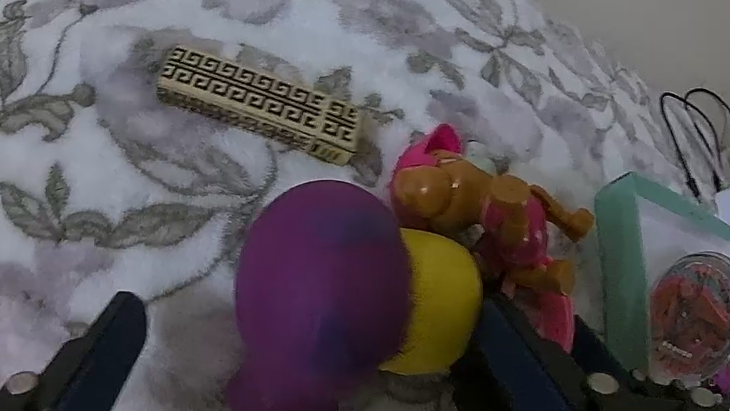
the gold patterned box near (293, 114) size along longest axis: 7.9 centimetres
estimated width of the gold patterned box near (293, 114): 2.3 centimetres
